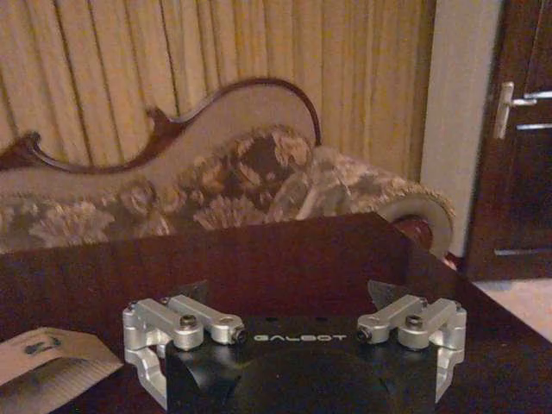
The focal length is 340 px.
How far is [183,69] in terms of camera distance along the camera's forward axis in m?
2.001

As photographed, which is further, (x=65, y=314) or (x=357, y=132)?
(x=357, y=132)

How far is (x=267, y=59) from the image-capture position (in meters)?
2.098

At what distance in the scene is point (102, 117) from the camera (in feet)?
6.604

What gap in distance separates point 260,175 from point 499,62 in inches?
44.98

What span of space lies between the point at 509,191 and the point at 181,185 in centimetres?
153.2

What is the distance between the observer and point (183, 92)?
2.049 meters

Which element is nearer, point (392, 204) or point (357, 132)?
point (392, 204)

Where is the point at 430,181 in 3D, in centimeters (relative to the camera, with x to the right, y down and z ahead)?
(95.2, -16.6, 201.7)

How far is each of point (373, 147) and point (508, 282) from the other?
117.5 cm

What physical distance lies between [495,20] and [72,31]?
2.100 meters

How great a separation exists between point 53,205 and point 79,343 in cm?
132.4

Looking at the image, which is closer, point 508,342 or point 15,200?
point 508,342

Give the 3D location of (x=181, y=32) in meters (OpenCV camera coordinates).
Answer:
(-0.524, -1.023, 1.935)

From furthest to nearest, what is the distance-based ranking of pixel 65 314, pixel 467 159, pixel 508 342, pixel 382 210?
pixel 467 159
pixel 382 210
pixel 65 314
pixel 508 342

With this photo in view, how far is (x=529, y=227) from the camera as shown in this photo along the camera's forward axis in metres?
1.662

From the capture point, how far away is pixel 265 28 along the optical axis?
203.6 centimetres

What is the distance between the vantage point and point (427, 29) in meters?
2.215

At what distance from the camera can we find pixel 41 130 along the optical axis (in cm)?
196.5

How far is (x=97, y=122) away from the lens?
201.5cm

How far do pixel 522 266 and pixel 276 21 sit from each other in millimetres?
1944

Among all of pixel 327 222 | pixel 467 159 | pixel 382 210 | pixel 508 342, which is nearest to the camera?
pixel 508 342

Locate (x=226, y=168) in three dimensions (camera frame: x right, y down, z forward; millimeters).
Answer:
(-196, -174, 1445)
